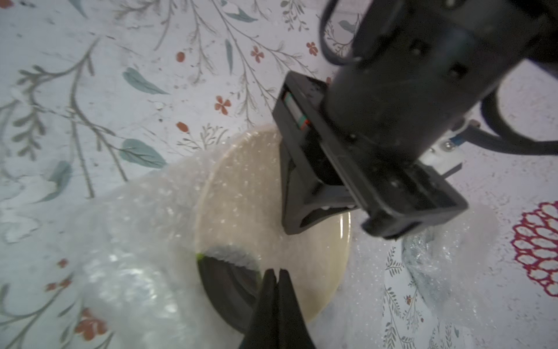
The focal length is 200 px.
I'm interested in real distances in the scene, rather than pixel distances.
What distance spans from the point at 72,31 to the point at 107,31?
0.017m

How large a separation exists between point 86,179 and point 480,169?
56.8 centimetres

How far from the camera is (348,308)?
0.704 ft

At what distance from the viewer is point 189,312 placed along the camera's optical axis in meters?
0.130

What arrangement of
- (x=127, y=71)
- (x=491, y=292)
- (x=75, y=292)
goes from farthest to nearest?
(x=491, y=292)
(x=127, y=71)
(x=75, y=292)

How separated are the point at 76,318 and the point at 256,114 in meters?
0.166

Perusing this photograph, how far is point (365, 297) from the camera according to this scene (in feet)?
0.761

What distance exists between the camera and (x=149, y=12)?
13.8 centimetres

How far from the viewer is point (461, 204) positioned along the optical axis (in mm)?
91

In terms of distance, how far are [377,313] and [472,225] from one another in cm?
17.0

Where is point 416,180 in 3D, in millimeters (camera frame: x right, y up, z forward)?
(65, -4, 91)

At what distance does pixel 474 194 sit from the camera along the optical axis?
15.18 inches

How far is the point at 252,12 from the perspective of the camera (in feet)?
0.614

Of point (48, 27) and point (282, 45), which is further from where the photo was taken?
point (282, 45)

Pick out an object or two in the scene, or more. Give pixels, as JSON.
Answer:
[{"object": "cream plate", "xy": [241, 196]}]

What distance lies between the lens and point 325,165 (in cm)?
10.2

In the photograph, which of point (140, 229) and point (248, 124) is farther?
point (248, 124)

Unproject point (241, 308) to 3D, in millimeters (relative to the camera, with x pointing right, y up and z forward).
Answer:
(-23, -86, 130)
